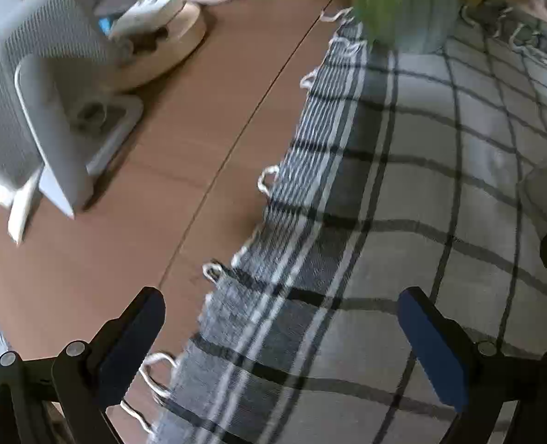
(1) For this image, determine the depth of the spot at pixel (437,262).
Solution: 15.6 cm
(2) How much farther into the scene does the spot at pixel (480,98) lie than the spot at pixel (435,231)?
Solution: 3.4 cm
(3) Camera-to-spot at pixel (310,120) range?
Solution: 21.3 cm
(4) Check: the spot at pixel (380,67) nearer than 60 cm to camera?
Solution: yes
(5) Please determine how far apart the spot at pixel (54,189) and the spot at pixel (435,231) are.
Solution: 34.2 cm
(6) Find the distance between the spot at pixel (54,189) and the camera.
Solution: 22.9 cm
